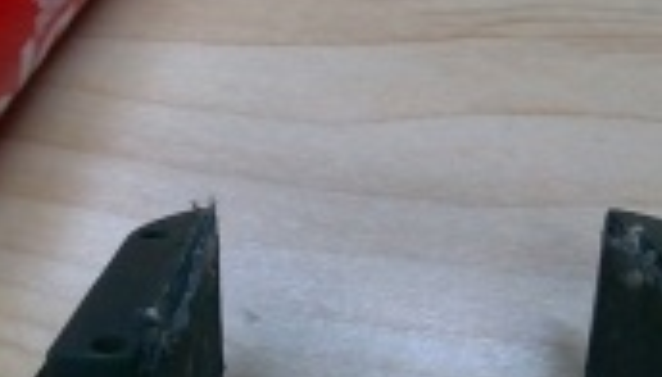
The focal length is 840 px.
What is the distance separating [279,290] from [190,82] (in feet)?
0.134

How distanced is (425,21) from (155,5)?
0.047 metres

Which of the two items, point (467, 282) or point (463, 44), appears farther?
point (463, 44)

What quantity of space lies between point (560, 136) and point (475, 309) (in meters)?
0.033

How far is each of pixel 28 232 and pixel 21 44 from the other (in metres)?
0.027

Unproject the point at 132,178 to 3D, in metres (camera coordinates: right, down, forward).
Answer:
(-0.030, -0.001, 0.129)

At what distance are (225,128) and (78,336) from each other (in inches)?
2.63

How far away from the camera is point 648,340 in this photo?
8.1cm

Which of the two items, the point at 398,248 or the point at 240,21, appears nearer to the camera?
the point at 398,248

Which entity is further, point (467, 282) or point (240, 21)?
point (240, 21)

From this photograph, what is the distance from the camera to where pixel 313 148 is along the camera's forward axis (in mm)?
131

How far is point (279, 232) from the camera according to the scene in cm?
12.3

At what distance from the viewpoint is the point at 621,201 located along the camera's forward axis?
124 mm

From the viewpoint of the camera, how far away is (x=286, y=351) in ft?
0.371

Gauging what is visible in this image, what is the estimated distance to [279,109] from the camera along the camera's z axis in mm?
135

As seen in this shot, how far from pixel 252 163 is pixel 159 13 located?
0.036 metres

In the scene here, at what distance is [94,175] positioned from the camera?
0.426 ft

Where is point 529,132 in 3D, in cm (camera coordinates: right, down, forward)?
(3.1, -0.9, 13.1)

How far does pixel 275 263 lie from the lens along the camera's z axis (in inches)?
4.74

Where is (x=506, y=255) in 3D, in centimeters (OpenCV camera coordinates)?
(2.5, 1.0, 12.0)

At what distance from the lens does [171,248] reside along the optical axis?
8.8 cm
